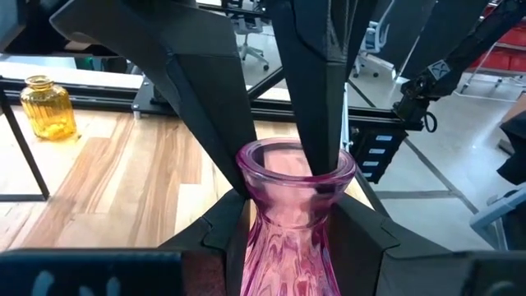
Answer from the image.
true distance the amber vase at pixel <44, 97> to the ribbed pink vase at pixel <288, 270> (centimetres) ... 49.3
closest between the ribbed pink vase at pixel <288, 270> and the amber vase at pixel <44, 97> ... ribbed pink vase
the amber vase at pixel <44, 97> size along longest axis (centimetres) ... 10.2
